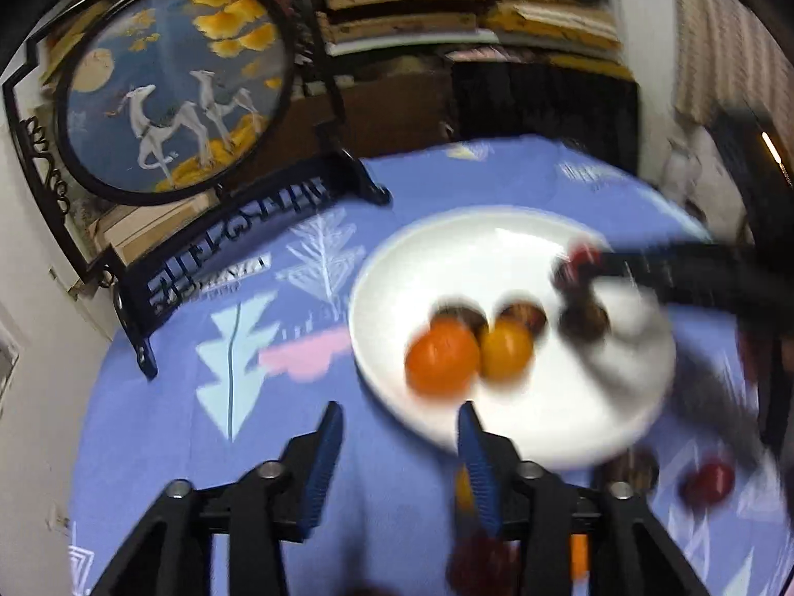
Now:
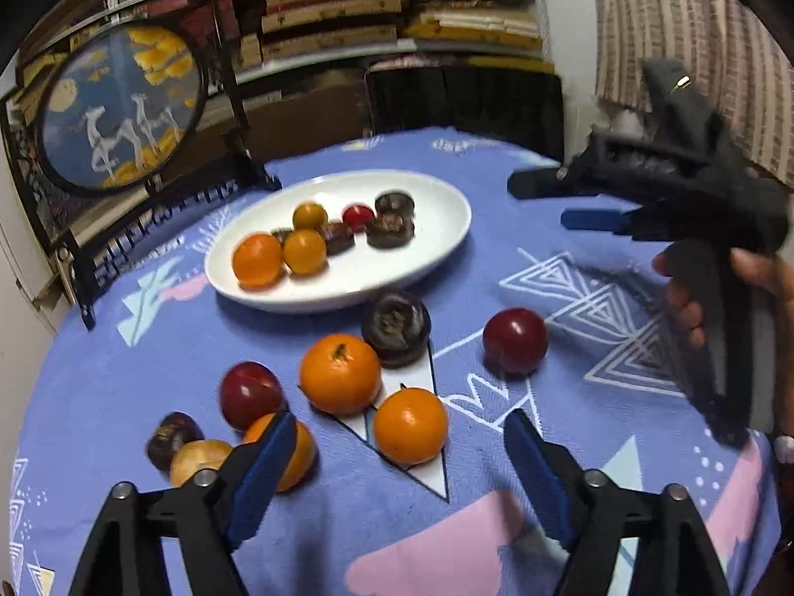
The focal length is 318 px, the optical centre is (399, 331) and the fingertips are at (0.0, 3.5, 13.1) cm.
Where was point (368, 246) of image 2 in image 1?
[560, 336]
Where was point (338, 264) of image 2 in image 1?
[535, 373]
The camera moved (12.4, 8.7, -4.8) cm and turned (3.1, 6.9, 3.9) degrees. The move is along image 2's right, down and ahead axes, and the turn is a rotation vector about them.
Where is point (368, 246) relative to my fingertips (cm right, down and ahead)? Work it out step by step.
In image 1: (560, 336)
Lens distortion: too large to triangulate
Depth by eye ≈ 28.3 cm
Right of the camera ≈ -2.8 cm
Down from the camera ≈ -7.8 cm
From the fingertips = (right, down, depth) - fingertips = (-2.8, -7.8, 28.3) - (0.0, 3.5, 13.1) = (-2.8, -11.3, 15.2) cm
Would the fingertips close on that exact spot? no
